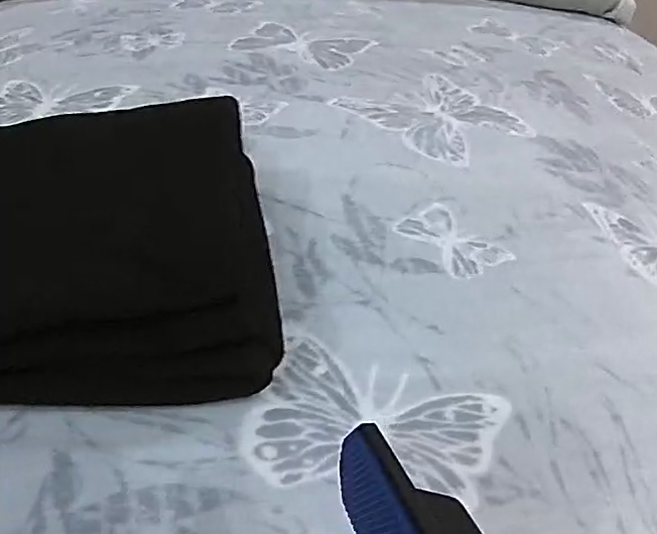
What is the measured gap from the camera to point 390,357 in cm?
29.0

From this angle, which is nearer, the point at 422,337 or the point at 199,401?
the point at 199,401

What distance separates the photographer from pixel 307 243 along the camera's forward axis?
35.0 centimetres

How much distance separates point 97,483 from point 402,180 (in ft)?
0.919

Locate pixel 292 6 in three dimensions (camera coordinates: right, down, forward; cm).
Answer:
(-3.2, -32.7, 74.3)

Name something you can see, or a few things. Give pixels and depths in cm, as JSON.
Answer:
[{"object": "bedspread", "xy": [562, 309], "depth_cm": 32.9}]

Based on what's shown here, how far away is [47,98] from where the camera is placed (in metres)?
0.478

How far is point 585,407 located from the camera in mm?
277

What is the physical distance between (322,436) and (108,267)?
111 millimetres

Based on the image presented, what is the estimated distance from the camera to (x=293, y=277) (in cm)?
32.6

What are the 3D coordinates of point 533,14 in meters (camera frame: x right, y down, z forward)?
(0.323, -0.364, 0.845)

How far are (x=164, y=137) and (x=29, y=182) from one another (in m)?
0.074

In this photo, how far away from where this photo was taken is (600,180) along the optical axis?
453 mm

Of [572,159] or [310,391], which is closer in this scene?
[310,391]

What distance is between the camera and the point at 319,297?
1.035 ft

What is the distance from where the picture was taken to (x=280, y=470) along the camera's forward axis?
235 millimetres

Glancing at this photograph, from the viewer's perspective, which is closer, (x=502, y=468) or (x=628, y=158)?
(x=502, y=468)

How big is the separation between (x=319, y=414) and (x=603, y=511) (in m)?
0.133
